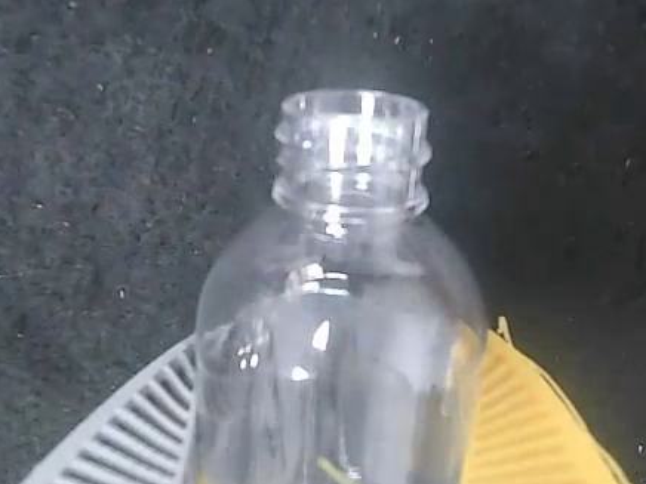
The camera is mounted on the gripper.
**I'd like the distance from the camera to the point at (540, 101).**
about 13.2 centimetres

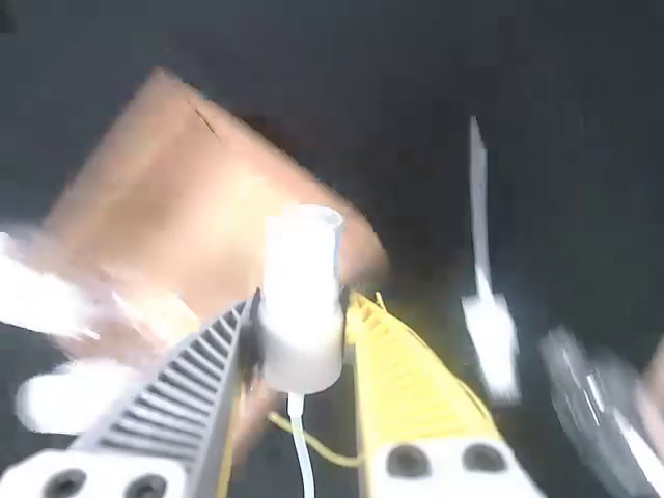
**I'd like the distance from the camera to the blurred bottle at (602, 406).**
about 25.2 centimetres

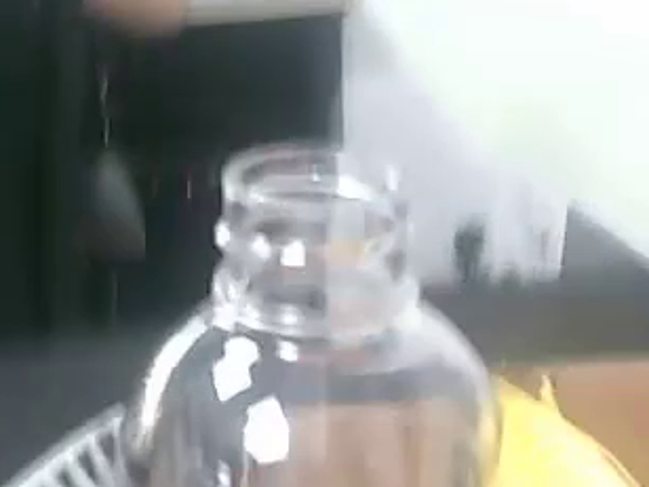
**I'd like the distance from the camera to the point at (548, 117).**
about 151.9 centimetres

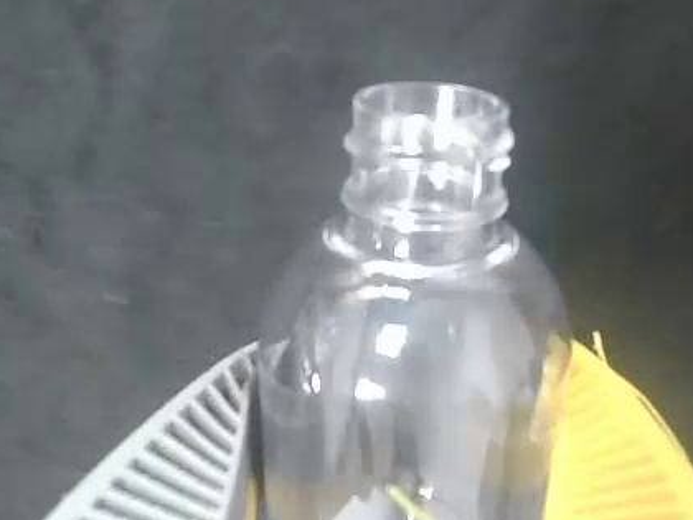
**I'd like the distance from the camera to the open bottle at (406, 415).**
about 9.9 centimetres

